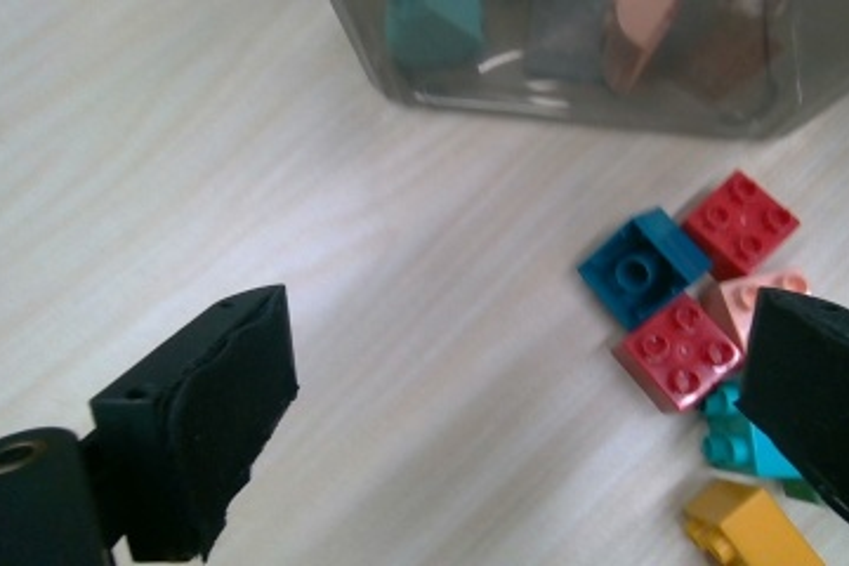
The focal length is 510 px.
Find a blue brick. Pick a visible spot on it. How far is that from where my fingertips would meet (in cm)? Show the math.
Where the fingertips would meet: pixel (514, 317), depth ≈ 11.4 cm
Blue brick: pixel (647, 262), depth ≈ 18.6 cm
Ahead = object depth − fingertip depth = 18.6 − 11.4 = 7.2 cm
Right of the fingertips ≈ 5.4 cm
Down from the fingertips ≈ -1.5 cm
Distance = √(ahead² + right² + down²) = √(7.2² + 5.4² + (-1.5)²) = 9.1 cm
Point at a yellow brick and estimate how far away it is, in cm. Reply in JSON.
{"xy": [736, 524], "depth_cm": 15.7}
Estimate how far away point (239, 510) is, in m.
0.190
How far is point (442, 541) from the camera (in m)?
0.185
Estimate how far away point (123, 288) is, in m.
0.214
